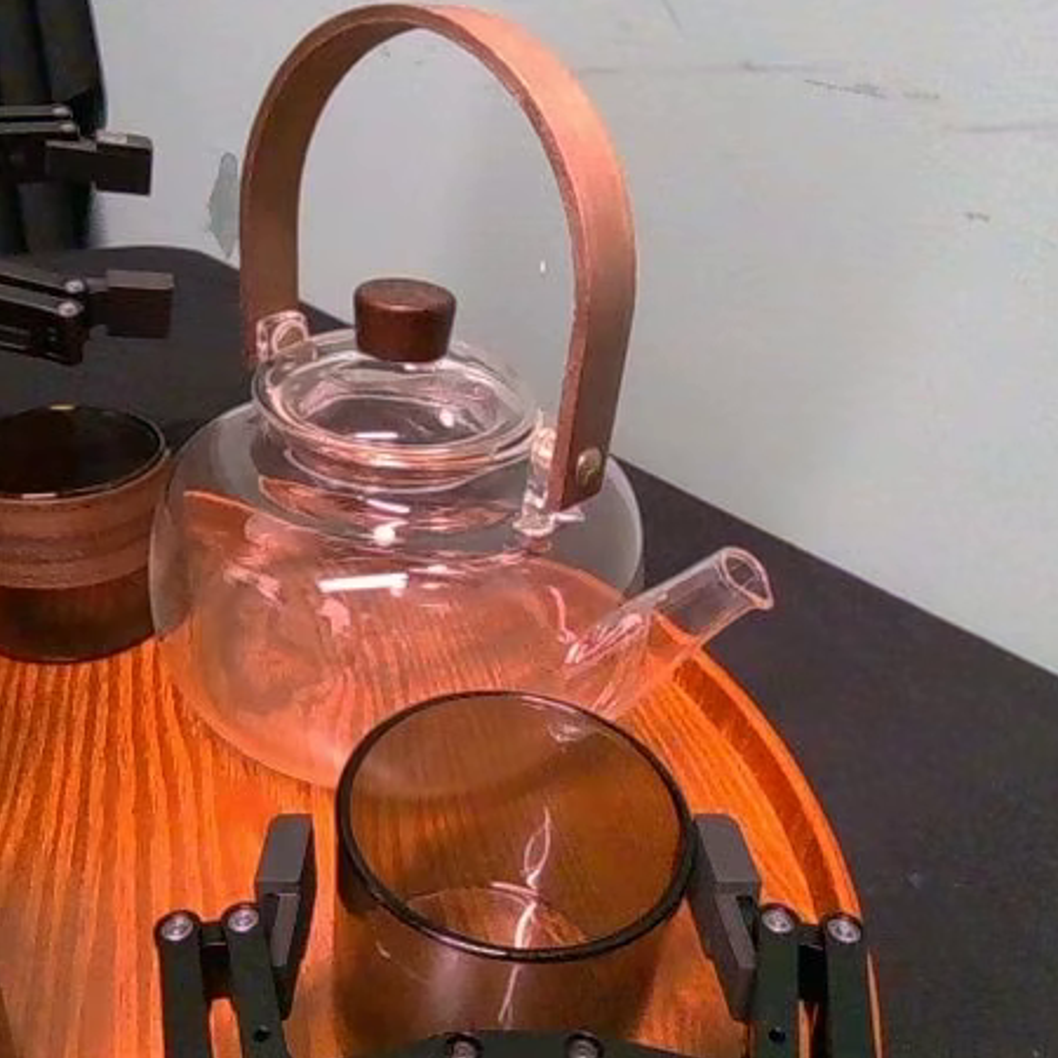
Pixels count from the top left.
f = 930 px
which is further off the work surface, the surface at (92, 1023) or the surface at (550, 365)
The surface at (550, 365) is higher.
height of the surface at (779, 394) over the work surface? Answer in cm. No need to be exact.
Its height is 6 centimetres.
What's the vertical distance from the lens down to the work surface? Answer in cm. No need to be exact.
It's 19 centimetres up.
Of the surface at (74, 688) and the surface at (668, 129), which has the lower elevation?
It's the surface at (74, 688).
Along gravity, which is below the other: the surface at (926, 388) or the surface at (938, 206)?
The surface at (926, 388) is lower.
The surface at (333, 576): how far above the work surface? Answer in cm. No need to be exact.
It's 7 centimetres up.
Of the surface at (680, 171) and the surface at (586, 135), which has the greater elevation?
The surface at (586, 135) is higher.
